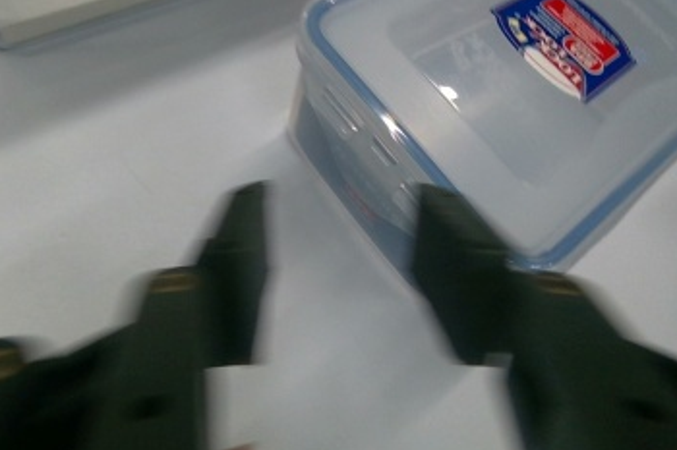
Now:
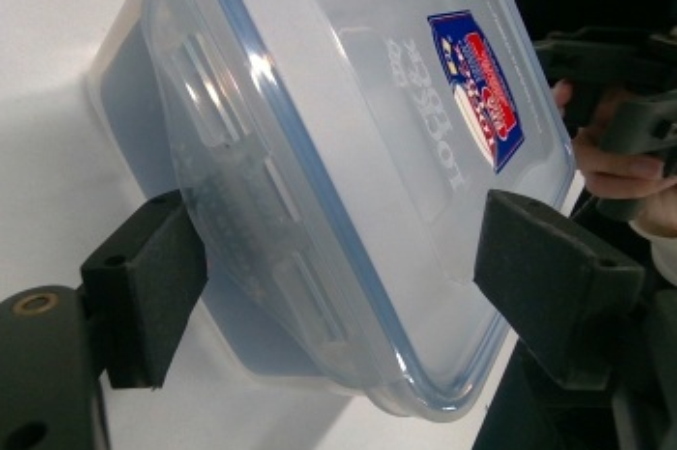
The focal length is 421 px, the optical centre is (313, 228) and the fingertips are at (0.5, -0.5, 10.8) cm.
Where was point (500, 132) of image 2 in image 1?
[591, 68]
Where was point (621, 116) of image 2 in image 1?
out of view
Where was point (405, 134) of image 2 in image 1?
[475, 99]
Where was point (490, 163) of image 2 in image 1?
[576, 96]
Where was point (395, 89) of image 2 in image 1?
[461, 73]
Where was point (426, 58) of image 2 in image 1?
[490, 41]
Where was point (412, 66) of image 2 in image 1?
[476, 51]
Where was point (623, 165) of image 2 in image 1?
out of view
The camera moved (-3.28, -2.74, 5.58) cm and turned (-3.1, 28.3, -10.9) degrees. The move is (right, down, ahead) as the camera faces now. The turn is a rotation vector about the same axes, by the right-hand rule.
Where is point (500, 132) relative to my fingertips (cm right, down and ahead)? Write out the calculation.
Same point in image 1: (591, 68)
Lens distortion: small
Corrected for the turn = (591, 68) rotated by (3.1, -28.3, 10.9) degrees = (376, 101)
Disparity in x = 376 − 500 = -124 px
Pixels from centre = 376 − 313 = 63 px
Depth = (focal length × move right − pixels from centre × move ahead) / disparity = (421 × (-3.28) − 63 × 5.58) / (-124) = (-1380.88 − 351.54) / (-124) = -1732.42 / (-124) = 14.0 cm
Right of the camera = (x − centre x) × depth / focal length = (500 − 313) × 14.0 / 421 = 6.2 cm
Down from the camera = (y − centre y) × depth / focal length = (132 − 228) × 14.0 / 421 = -3.2 cm
Offset = (right, down, depth) − fingertips = (6.2, -3.2, 14.0) − (0.5, -0.5, 10.8) = (5.7, -2.7, 3.2) cm
Between the fingers? no
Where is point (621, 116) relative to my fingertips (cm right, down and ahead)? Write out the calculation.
Same point in image 1: out of view, so can't triangulate
Depth by eye ≈ 17.2 cm
Right of the camera = (x − centre x) × depth / focal length = (621 − 313) × 17.2 / 421 = 12.6 cm
Down from the camera = (y − centre y) × depth / focal length = (116 − 228) × 17.2 / 421 = -4.6 cm
Offset = (right, down, depth) − fingertips = (12.6, -4.6, 17.2) − (0.5, -0.5, 10.8) = (12.1, -4.1, 6.4) cm
Between the fingers? no
